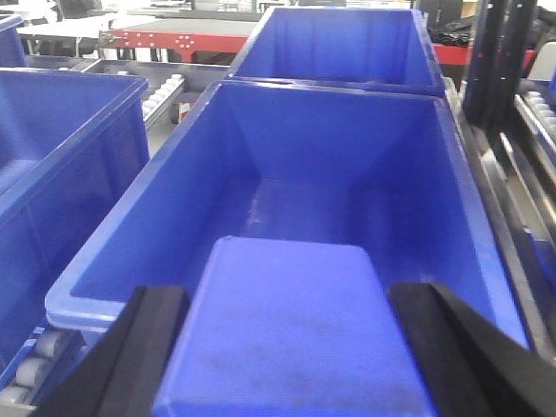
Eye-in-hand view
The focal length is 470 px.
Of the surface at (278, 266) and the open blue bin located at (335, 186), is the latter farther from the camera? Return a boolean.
True
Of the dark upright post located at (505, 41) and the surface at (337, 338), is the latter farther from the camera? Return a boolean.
False
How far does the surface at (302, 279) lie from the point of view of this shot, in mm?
97 millimeters.
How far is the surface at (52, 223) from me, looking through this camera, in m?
0.554 meters.
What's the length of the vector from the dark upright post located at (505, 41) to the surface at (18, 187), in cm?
89.6 centimeters.
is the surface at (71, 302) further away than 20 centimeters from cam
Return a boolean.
True
